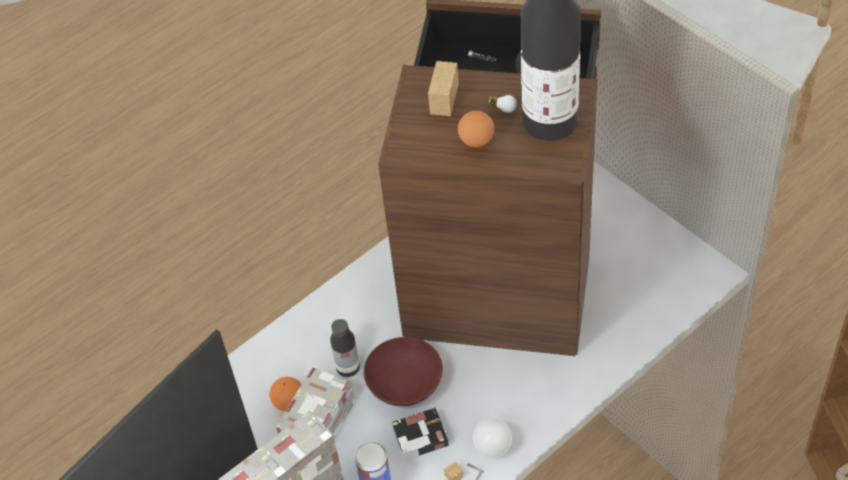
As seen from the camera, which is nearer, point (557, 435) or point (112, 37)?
point (557, 435)

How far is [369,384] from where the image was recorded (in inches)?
97.40

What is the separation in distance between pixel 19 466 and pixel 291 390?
4.439 feet

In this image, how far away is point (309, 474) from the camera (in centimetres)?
213.6

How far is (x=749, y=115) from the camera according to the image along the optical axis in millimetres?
2324

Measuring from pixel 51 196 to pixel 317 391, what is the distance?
6.239 ft

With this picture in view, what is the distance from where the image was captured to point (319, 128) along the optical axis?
13.614ft

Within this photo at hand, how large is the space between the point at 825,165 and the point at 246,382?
2.075 m

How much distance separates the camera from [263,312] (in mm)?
3750

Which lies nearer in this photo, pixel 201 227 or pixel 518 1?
pixel 201 227

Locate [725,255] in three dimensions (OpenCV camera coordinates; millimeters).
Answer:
(569, 29, 2629)

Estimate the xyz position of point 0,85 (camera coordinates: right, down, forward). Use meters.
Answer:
(-1.322, -0.482, 4.352)

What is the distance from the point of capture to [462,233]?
228.6 centimetres

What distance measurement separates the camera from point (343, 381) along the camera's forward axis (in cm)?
243.4

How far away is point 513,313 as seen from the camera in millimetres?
2443

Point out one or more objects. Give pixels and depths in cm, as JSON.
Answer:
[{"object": "bottle", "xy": [344, 349], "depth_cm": 245.1}, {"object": "ball", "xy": [476, 128], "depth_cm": 215.3}]

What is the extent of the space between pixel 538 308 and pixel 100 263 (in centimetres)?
183.9

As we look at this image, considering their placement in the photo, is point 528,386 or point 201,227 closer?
point 528,386
